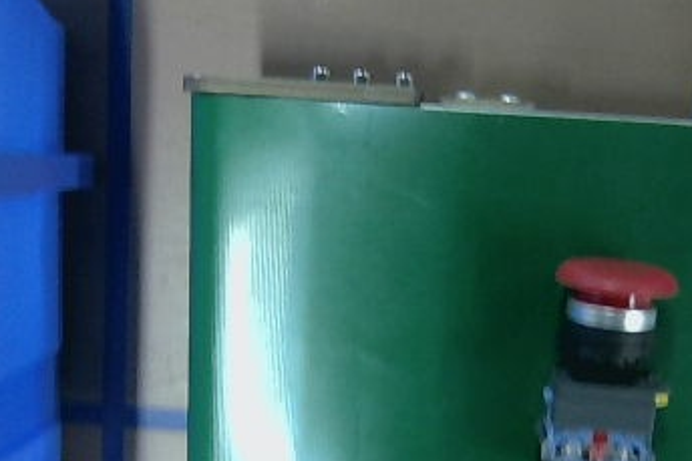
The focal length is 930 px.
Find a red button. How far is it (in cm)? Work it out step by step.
Location: (614, 282)
Edges: (556, 275), (677, 291)
Size in the image = √((677 - 556)² + (291 - 275)²) = 122 px
Physical size ≈ 4.1 cm
Depth = focal length · physical size / size in the image = 930 · 4.1 / 122 = 31.3 cm
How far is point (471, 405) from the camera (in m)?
0.334
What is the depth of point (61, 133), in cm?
38.2
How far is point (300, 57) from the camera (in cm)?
37.9
